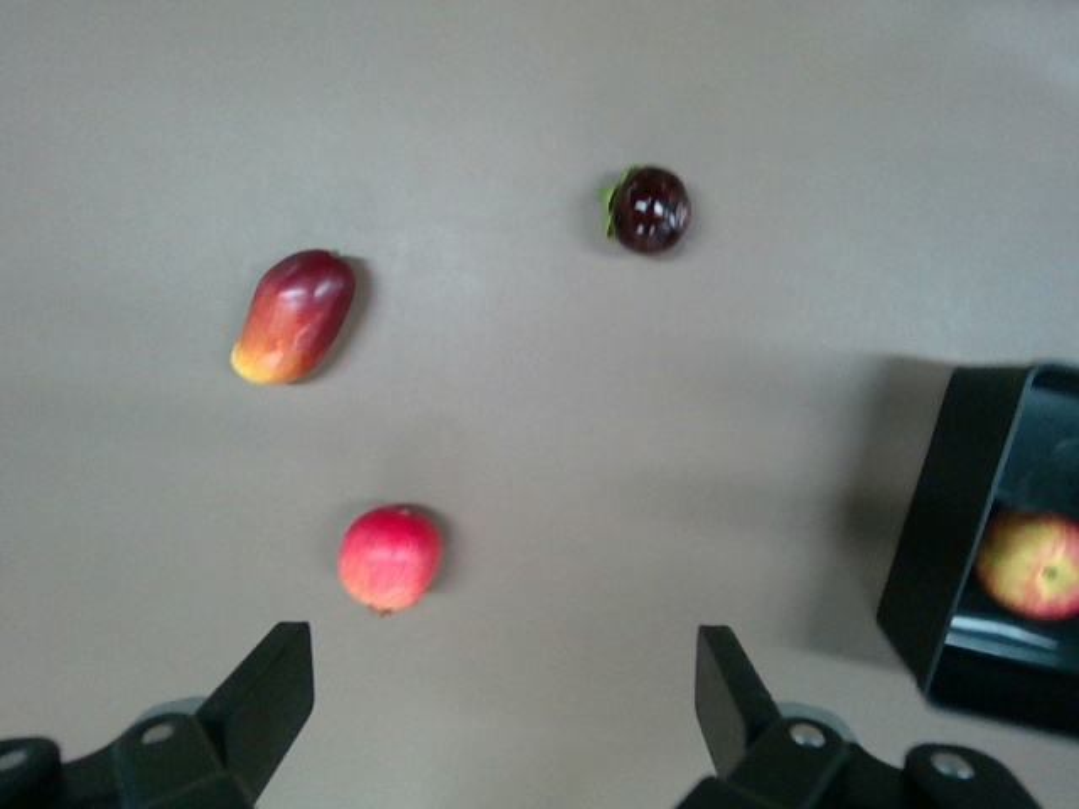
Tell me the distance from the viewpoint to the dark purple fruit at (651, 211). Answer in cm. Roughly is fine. 45 cm.
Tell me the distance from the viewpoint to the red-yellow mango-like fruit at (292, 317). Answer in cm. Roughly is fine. 48 cm.
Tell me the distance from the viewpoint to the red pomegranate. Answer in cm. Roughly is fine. 49 cm.
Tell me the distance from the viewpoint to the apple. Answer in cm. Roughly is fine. 45 cm.
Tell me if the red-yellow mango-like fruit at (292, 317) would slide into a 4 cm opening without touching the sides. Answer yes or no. No.
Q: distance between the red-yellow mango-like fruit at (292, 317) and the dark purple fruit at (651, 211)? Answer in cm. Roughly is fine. 27 cm.
